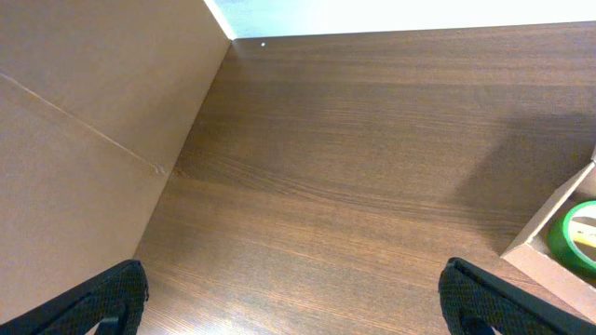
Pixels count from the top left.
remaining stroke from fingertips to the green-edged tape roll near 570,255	21.9 cm
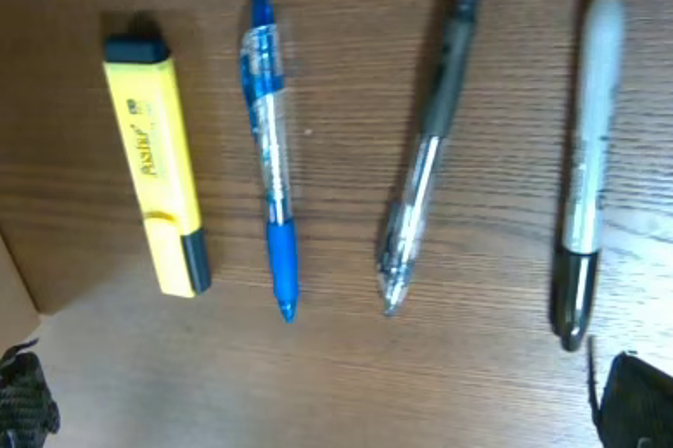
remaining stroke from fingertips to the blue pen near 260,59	12.4 cm
